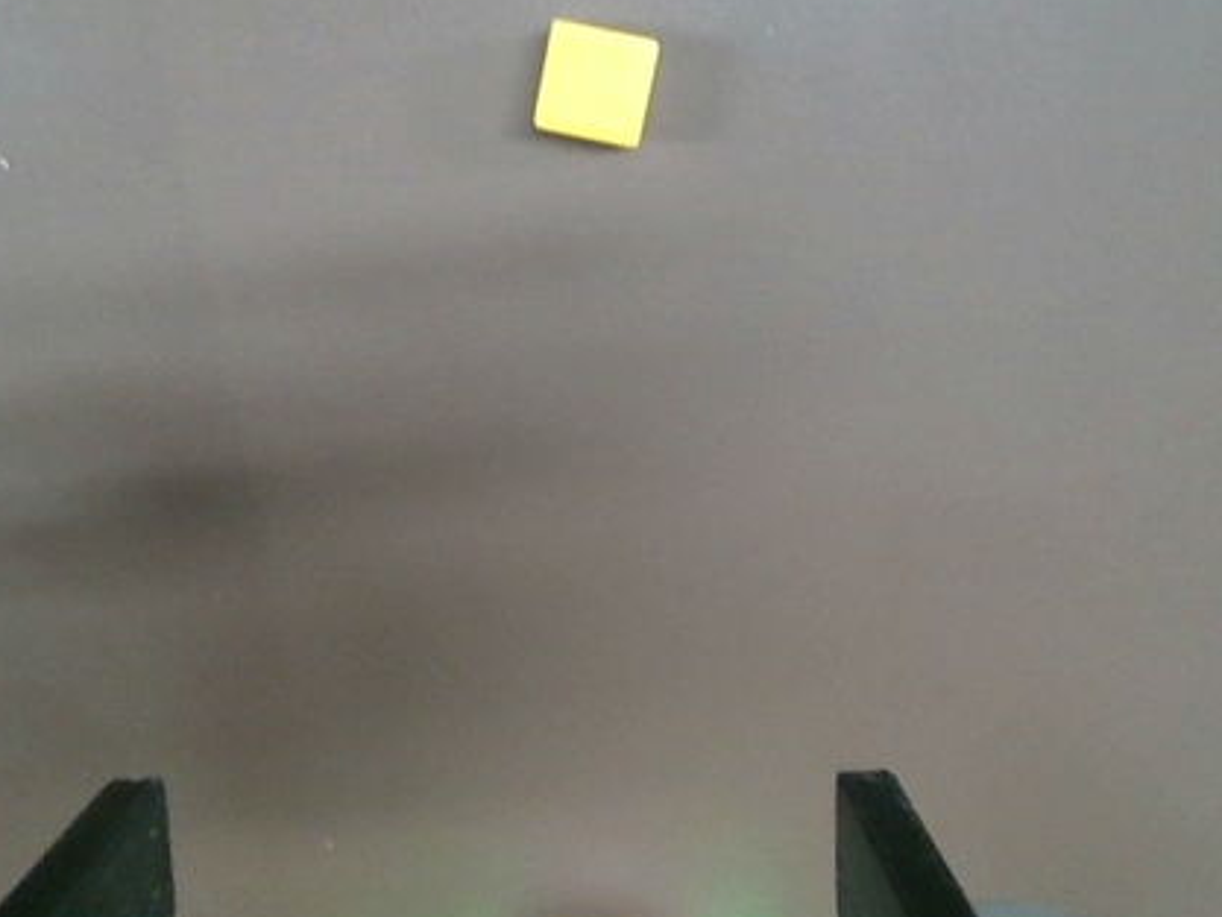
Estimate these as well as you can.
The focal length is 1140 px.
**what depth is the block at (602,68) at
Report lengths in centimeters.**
53

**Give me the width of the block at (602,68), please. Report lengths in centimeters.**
5

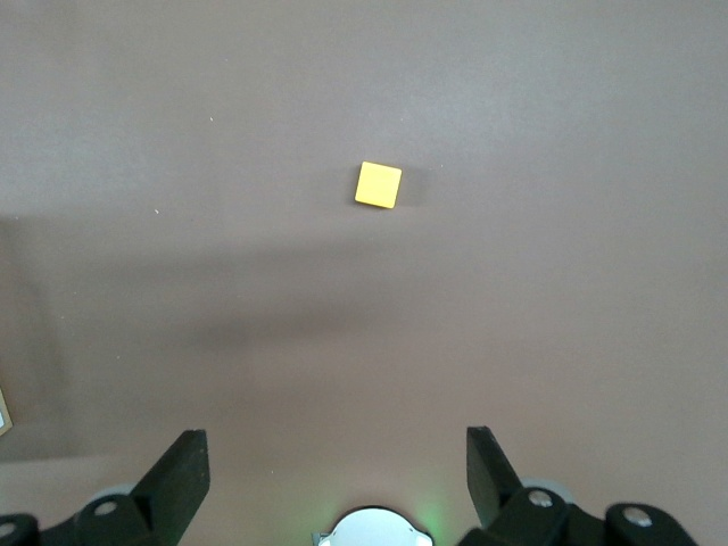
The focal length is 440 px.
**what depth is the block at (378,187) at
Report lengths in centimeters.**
56

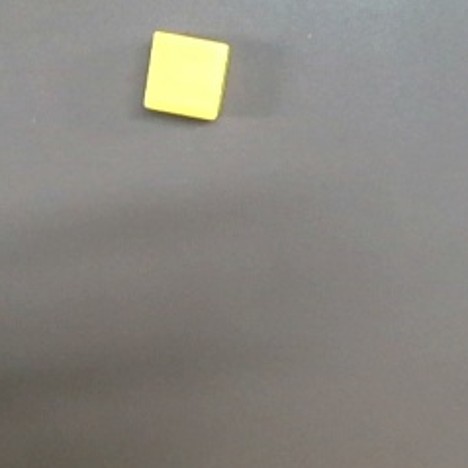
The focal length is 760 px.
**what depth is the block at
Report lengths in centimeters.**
51

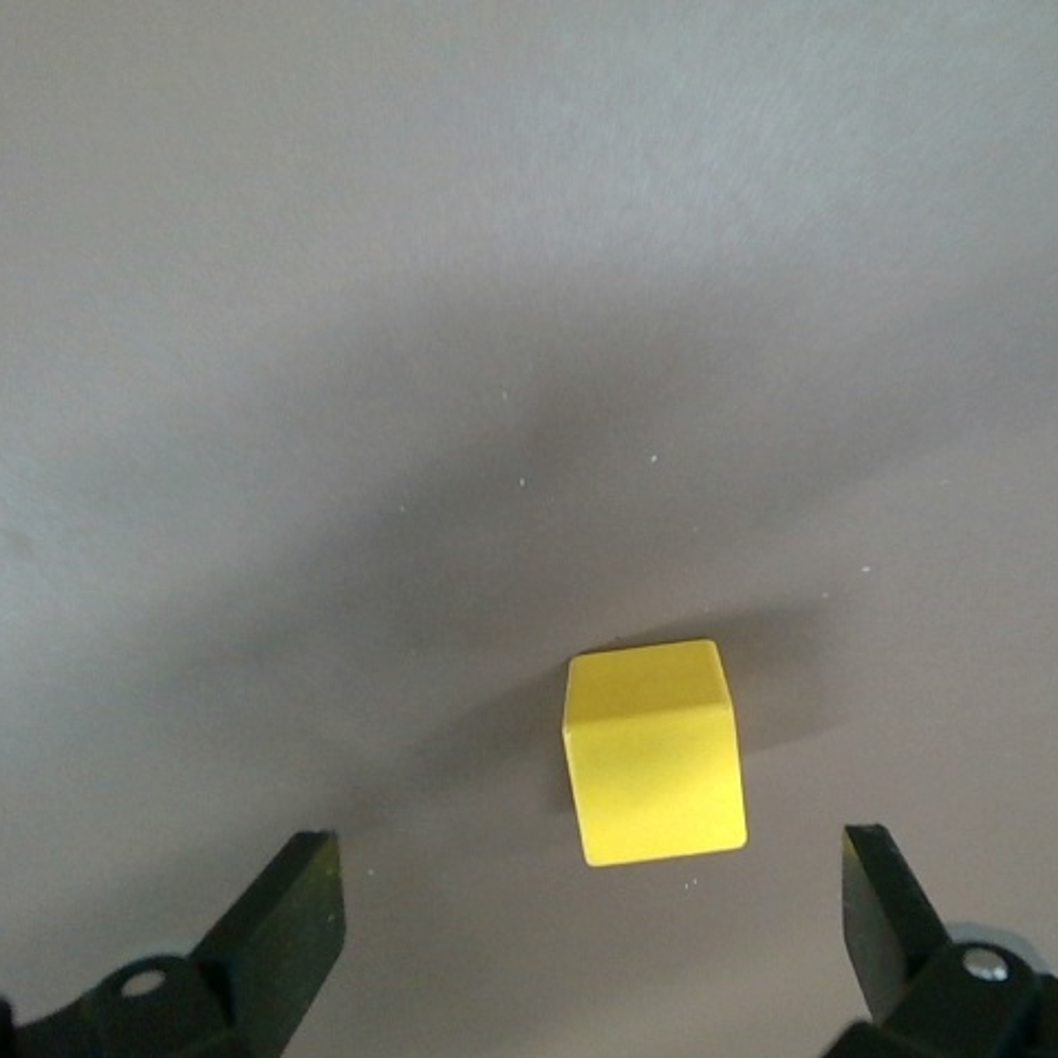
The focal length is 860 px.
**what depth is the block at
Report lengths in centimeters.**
25

